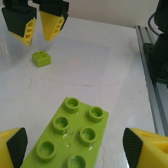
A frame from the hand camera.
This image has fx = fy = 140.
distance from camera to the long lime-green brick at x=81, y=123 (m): 0.088
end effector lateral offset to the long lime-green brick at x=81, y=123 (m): 0.004 to the right
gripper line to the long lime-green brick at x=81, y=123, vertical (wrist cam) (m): 0.011 up
